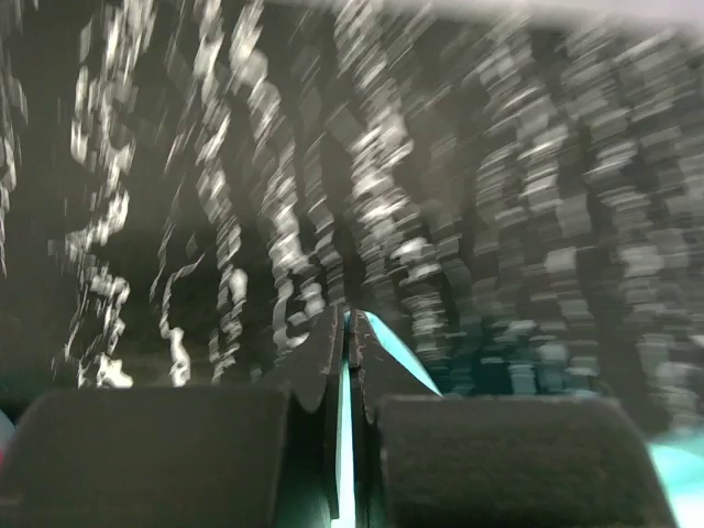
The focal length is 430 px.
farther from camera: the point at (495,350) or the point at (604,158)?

The point at (604,158)

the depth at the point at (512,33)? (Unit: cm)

Around 59.3 cm

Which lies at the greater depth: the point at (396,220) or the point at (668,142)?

The point at (668,142)

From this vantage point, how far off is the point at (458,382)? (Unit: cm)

Around 44.8 cm

